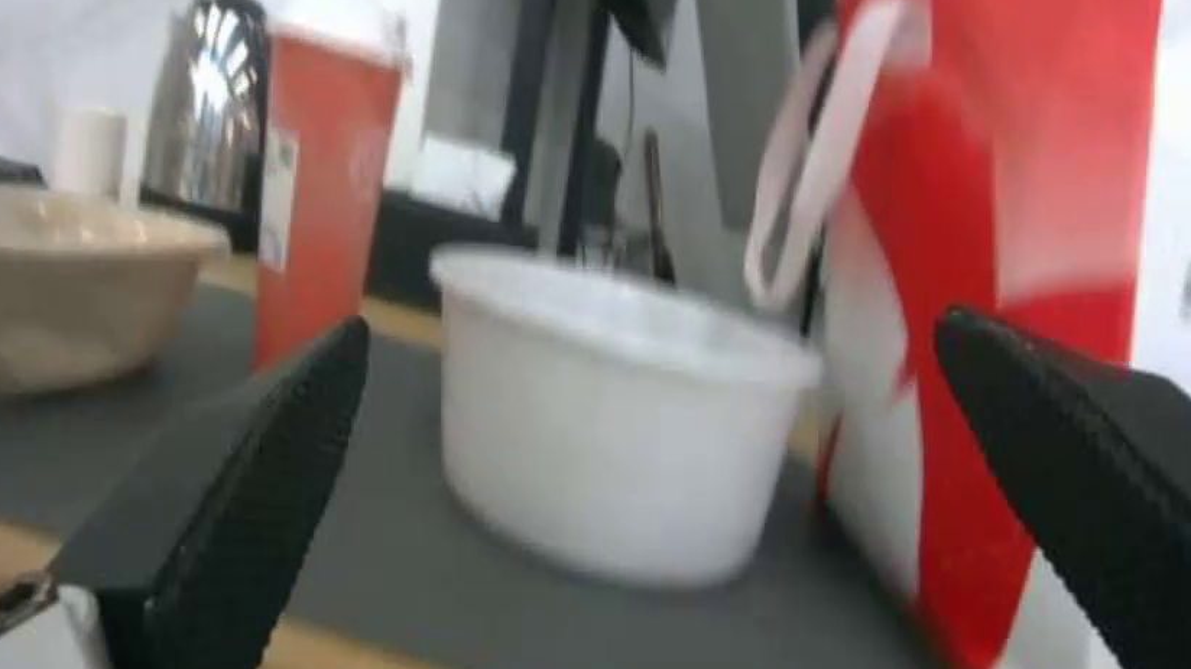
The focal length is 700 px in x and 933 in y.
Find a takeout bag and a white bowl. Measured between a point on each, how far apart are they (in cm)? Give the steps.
Takeout bag: at (1052, 172), depth ≈ 27.2 cm
White bowl: at (613, 411), depth ≈ 32.4 cm
Difference in the image plane ≈ 18.8 cm
Depth difference = 32.4 − 27.2 = 5.2 cm
Total distance = √(difference in the image plane² + depth difference²) = √(18.8² + 5.2²) = 19.5 cm
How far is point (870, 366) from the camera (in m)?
0.356
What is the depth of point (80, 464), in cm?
32.6
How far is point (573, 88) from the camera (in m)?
1.423
